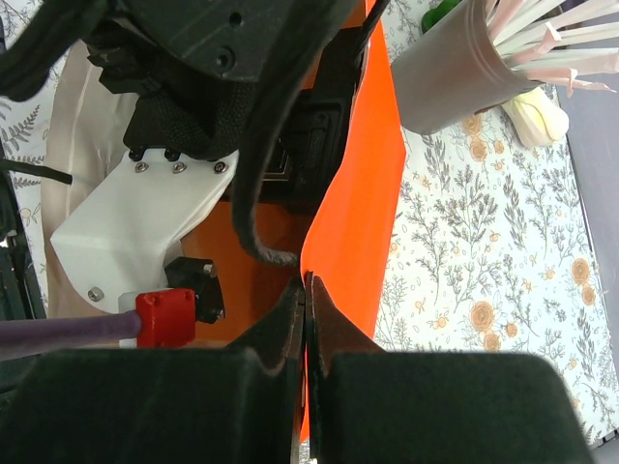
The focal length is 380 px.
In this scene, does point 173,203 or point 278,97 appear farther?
point 173,203

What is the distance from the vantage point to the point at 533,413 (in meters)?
0.03

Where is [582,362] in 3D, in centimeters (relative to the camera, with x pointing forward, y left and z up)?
(56.0, -40.7, -18.8)

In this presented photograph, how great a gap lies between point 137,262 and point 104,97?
10.4 cm

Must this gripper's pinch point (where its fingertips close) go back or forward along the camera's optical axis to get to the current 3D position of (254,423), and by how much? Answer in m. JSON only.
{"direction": "back", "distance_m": 0.108}

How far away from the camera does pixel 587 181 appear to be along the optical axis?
0.59m

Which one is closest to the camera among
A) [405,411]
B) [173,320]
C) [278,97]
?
[405,411]

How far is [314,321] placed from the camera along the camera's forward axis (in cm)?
9.7

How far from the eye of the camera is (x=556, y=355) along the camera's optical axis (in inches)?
21.37

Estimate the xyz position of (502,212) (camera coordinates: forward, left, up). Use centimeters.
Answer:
(52.0, -26.5, 3.3)

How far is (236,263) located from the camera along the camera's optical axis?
0.16m

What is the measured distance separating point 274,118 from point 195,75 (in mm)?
80

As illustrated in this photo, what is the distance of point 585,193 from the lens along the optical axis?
1.952 ft

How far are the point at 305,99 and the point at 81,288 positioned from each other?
4.79 inches

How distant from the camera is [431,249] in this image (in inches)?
18.71

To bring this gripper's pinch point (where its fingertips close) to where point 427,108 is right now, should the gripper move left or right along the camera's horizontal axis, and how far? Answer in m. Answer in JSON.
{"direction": "right", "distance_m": 0.134}

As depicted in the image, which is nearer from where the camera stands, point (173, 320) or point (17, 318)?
point (173, 320)

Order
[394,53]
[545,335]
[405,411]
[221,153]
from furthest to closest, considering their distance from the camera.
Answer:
[545,335], [394,53], [221,153], [405,411]

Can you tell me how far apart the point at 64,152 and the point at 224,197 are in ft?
0.28

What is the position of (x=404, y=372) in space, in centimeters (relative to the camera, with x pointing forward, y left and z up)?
(3.3, -0.8, -1.2)

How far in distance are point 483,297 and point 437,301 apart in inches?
2.91

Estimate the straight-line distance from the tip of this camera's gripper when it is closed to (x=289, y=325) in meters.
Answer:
0.06

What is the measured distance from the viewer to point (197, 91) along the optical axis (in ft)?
0.45

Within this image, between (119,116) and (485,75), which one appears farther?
(485,75)

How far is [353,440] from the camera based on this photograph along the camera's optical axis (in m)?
0.03

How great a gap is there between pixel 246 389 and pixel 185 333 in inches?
4.03

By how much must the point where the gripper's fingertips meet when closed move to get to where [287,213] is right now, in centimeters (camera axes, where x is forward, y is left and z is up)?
(1.6, 0.8, 2.9)
